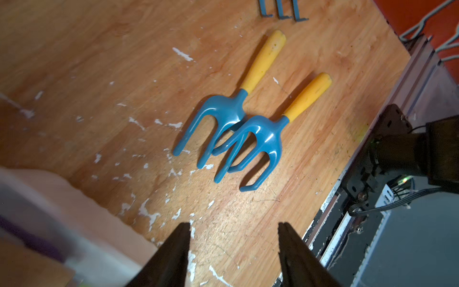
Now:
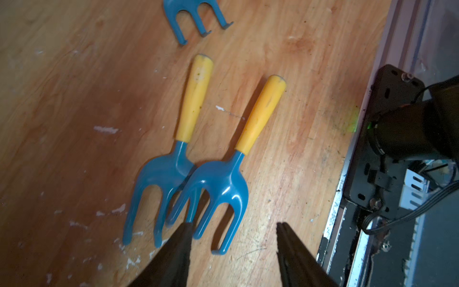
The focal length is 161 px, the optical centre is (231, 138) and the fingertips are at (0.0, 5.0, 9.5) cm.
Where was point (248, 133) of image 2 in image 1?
[297, 106]
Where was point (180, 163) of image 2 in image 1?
[238, 108]
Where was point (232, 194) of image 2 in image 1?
[272, 147]
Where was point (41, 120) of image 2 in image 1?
[128, 19]
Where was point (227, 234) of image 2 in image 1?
[260, 177]
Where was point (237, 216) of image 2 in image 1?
[271, 165]
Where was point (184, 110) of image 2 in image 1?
[254, 67]
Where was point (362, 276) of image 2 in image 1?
[338, 247]
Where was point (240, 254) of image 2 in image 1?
[260, 198]
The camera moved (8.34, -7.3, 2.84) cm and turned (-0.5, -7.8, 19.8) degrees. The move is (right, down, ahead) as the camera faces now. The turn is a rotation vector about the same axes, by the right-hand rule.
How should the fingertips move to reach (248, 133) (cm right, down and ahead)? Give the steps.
Match in image 1: (297, 106)
Lens distortion: small
Corrected for the turn = (297, 106) rotated by (0.5, 7.8, -19.8) degrees = (308, 77)
Disparity in x = 308 - 248 = 60 px
Pixels from centre = 308 - 231 = 77 px
Depth = (focal length * move right - pixels from centre * move ahead) / disparity = (161 * 8.34 - 77 * 2.84) / 60 = (1342.74 - 218.68) / 60 = 1124.06 / 60 = 18.7 cm
Right of the camera = (x - centre x) * depth / focal length = (248 - 231) * 18.7 / 161 = 2.0 cm
Down from the camera = (y - centre y) * depth / focal length = (133 - 138) * 18.7 / 161 = -0.6 cm
Offset = (right, down, depth) - fingertips = (2.0, -0.6, 18.7) - (0.0, 5.0, 9.5) = (2.0, -5.6, 9.2) cm
Would closing now pinch that exact spot? no
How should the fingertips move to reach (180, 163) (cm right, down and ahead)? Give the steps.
Match in image 1: (238, 108)
Lens distortion: small
Corrected for the turn = (238, 108) rotated by (0.5, 7.8, -19.8) degrees = (249, 102)
Disparity in x = 249 - 180 = 69 px
Pixels from centre = 249 - 231 = 18 px
Depth = (focal length * move right - pixels from centre * move ahead) / disparity = (161 * 8.34 - 18 * 2.84) / 69 = (1342.74 - 51.12) / 69 = 1291.62 / 69 = 18.7 cm
Right of the camera: about -6.0 cm
Down from the camera: about 2.7 cm
Offset = (right, down, depth) - fingertips = (-6.0, 2.7, 18.7) - (0.0, 5.0, 9.5) = (-6.0, -2.3, 9.2) cm
Would closing now pinch that exact spot? no
